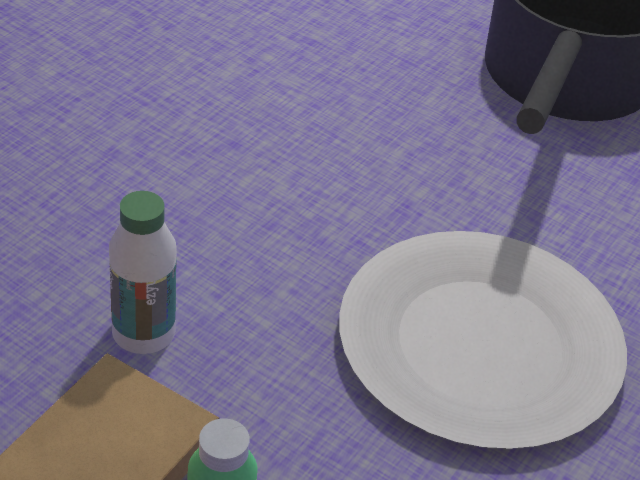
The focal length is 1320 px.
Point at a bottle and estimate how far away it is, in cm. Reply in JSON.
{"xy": [142, 275], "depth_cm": 90.1}
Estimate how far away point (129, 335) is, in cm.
94.6
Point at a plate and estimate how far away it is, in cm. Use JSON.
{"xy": [483, 339], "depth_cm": 99.1}
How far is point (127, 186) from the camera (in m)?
1.086
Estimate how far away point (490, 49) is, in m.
1.231
